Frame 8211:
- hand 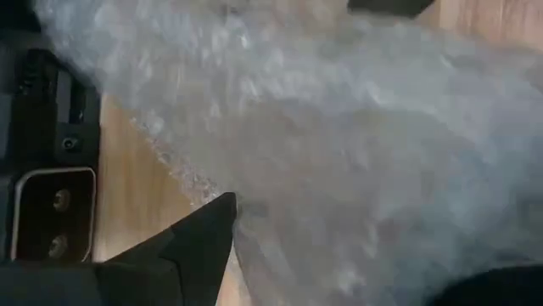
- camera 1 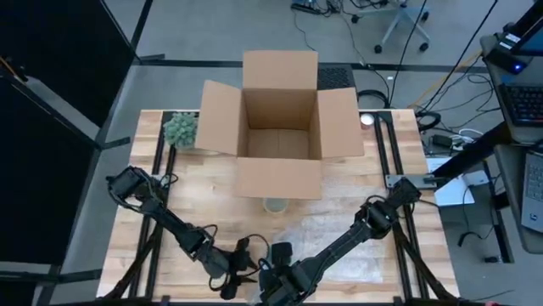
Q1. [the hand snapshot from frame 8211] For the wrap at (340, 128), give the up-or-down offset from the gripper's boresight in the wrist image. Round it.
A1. 2cm up

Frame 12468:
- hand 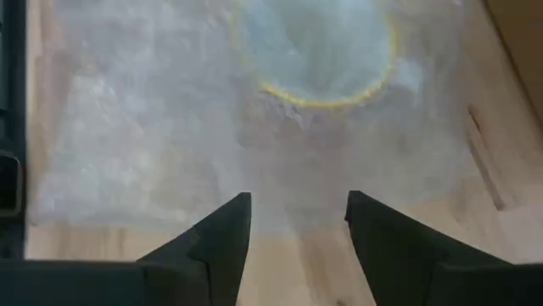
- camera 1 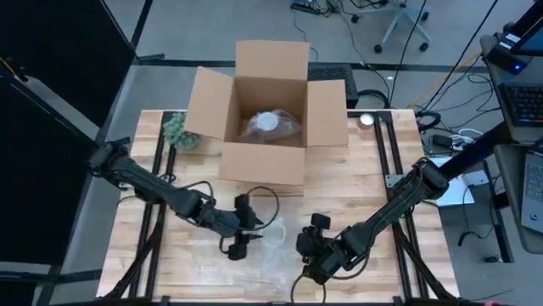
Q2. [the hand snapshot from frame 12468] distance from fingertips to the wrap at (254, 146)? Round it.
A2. 14cm

